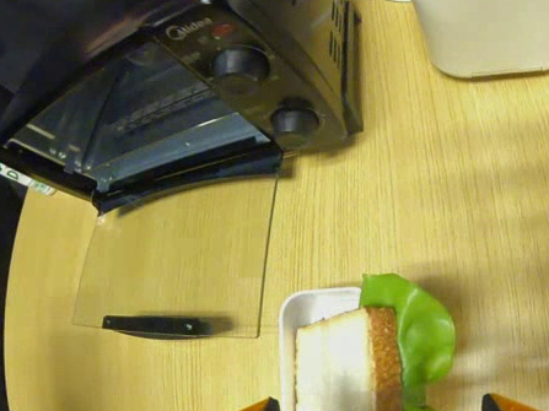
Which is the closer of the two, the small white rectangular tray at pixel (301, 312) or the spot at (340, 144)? small white rectangular tray at pixel (301, 312)
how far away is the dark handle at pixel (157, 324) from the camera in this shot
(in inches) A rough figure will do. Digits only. 12
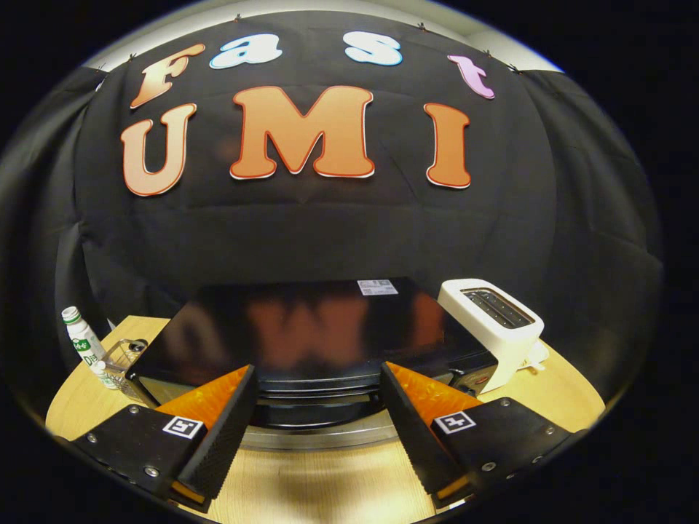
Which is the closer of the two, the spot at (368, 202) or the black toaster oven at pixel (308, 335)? black toaster oven at pixel (308, 335)
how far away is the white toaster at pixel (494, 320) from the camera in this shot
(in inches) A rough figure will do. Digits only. 11
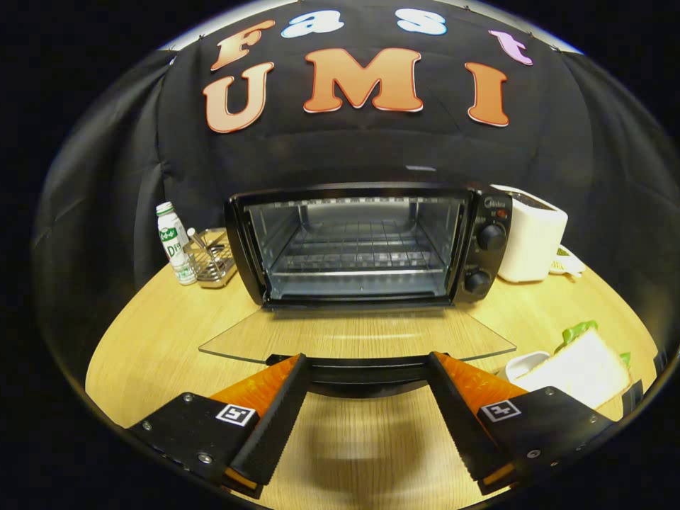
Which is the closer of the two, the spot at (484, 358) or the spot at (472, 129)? spot at (484, 358)
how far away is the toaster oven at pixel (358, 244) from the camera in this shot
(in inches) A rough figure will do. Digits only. 16
